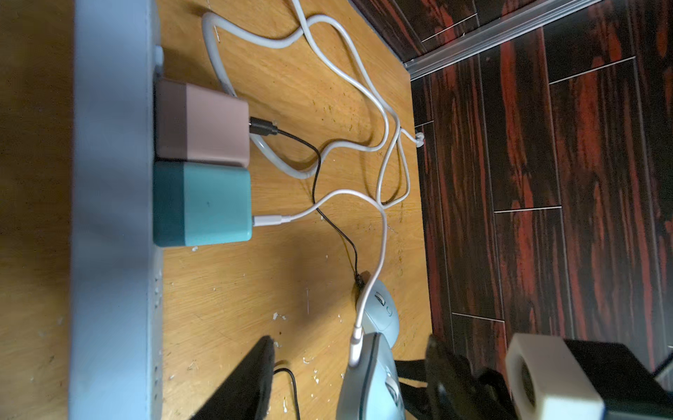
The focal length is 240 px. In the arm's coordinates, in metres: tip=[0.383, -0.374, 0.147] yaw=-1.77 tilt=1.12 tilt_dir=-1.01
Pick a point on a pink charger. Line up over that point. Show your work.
Pink charger: pixel (202, 117)
Spot straight below the gripper: (194, 311)
Error right in the picture ≈ -0.033 m, ignoring height (the point only appears right of the landing spot because of the viewpoint)
Error up in the picture ≈ 0.104 m
Picture right, in the arm's axes = (cos(yaw), sin(yaw)) = (cos(-1.77), sin(-1.77)) = (-0.198, -0.980)
Picture up, in the arm's axes = (-sin(yaw), cos(yaw)) = (0.980, -0.198)
Move = error right · picture right + error up · picture up = -0.033 · (-0.198, -0.980) + 0.104 · (0.980, -0.198) = (0.108, 0.012) m
New position = tip + move = (0.383, -0.374) + (0.108, 0.012) = (0.491, -0.362) m
Length of the move = √(0.108² + 0.012²) = 0.109 m
Lined up already (within 0.02 m)? 0.109 ≥ 0.02, so no
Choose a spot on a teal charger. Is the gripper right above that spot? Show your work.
Teal charger: pixel (202, 194)
Spot straight below the gripper: (194, 311)
Error right in the picture ≈ -0.029 m, ignoring height (the point only appears right of the landing spot because of the viewpoint)
Error up in the picture ≈ 0.063 m
Picture right, in the arm's axes = (cos(yaw), sin(yaw)) = (cos(-1.77), sin(-1.77)) = (-0.198, -0.980)
Picture up, in the arm's axes = (-sin(yaw), cos(yaw)) = (0.980, -0.198)
Move = error right · picture right + error up · picture up = -0.029 · (-0.198, -0.980) + 0.063 · (0.980, -0.198) = (0.067, 0.016) m
New position = tip + move = (0.383, -0.374) + (0.067, 0.016) = (0.450, -0.358) m
Length of the move = √(0.067² + 0.016²) = 0.069 m
Lined up (within 0.02 m)? 0.069 ≥ 0.02, so no
